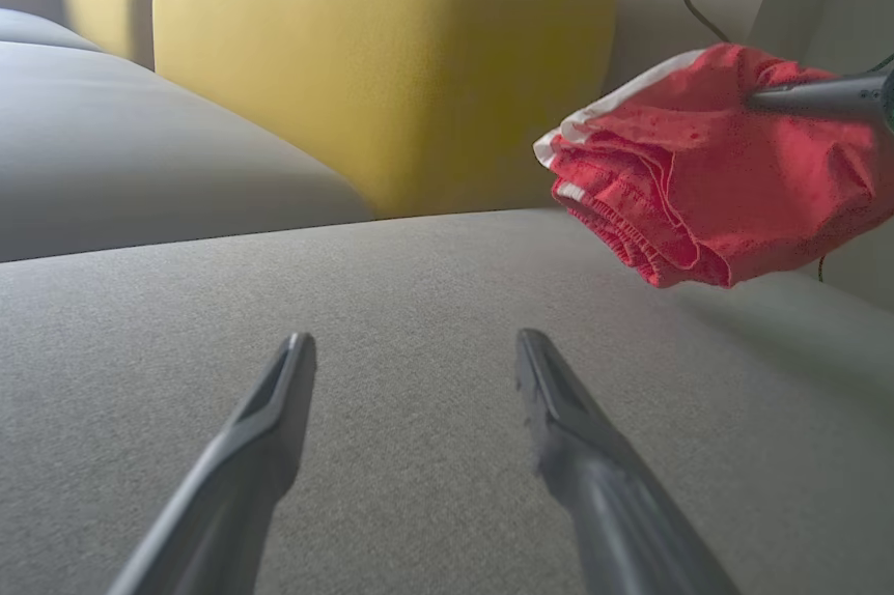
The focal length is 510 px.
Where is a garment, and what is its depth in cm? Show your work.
Position in the image: (722, 177)
Endpoints: (672, 62), (786, 269)
Span in the image = √((786 − 672)² + (269 − 62)²) = 236 px
Physical span ≈ 14.5 cm
Distance from the camera = focal length × physical span / span in the image = 510 × 14.5 / 236 = 31.3 cm
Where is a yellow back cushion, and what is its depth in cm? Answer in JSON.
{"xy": [381, 54], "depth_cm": 59.9}
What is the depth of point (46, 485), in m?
0.144
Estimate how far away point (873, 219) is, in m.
0.273
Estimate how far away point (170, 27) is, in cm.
108.5
